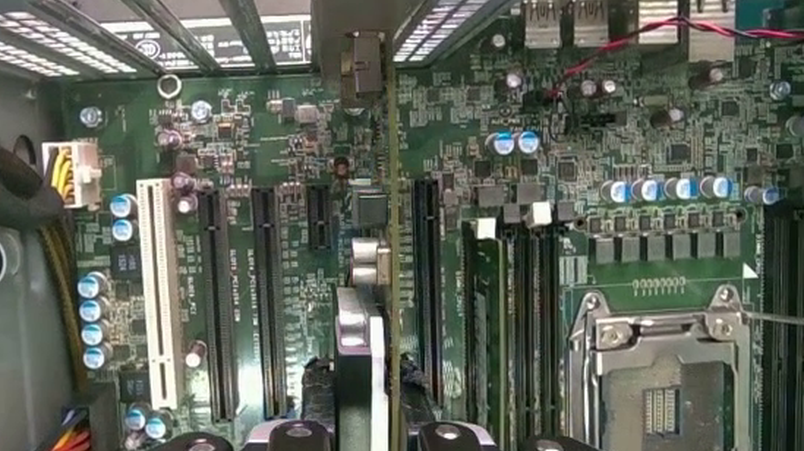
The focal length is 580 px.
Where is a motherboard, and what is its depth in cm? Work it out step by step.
Location: (577, 223)
Opposite edges: (75, 214), (764, 277)
Span in pixels = sqrt((764 - 75)^2 + (277 - 214)^2) = 692 px
Real span: about 27.7 cm
Distance from the camera = focal length * real span / span in pixels = 580 * 27.7 / 692 = 23.2 cm
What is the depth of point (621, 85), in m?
0.225
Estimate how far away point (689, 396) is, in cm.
23.3
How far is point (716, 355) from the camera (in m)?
0.229
